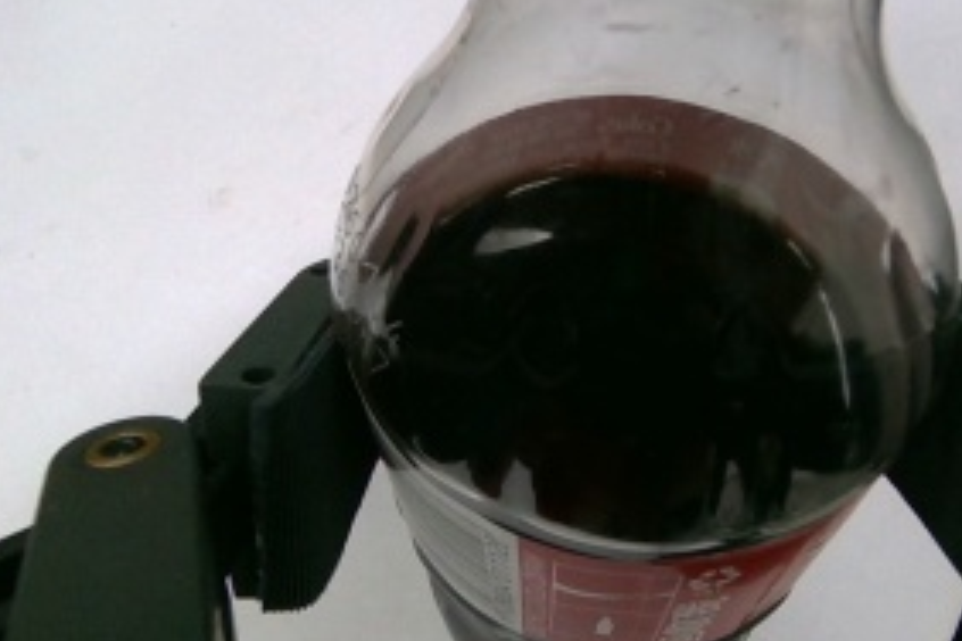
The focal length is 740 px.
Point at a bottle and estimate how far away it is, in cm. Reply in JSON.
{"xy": [643, 284], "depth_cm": 6.7}
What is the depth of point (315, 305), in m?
0.091
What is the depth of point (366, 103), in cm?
31.2
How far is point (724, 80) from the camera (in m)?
0.063
